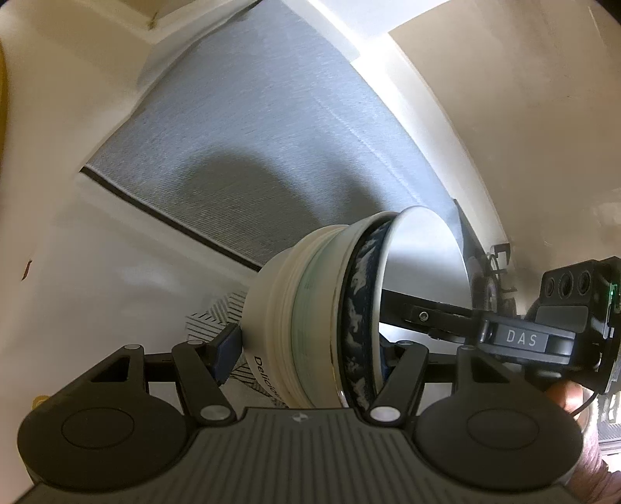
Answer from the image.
- what is distance of pixel (380, 94) to the camera
[cm]
= 40.2
- From the camera, how far is pixel (477, 218), in cm?
= 69.8
- In this image, which is closer: pixel (304, 37) or pixel (322, 465)?
= pixel (322, 465)
- Looking at this photo, what's the depth of pixel (97, 352), in cm?
= 11.7
- Find the distance between pixel (526, 236) and the camera. [cm]
= 71.0
- Range to pixel (304, 155), in cm?
= 24.2
- Judging from the image, how far is pixel (526, 236) from pixel (380, 94), in cm?
= 66.4
- Estimate the distance that separates pixel (477, 218) and pixel (322, 465). [cm]
= 81.6
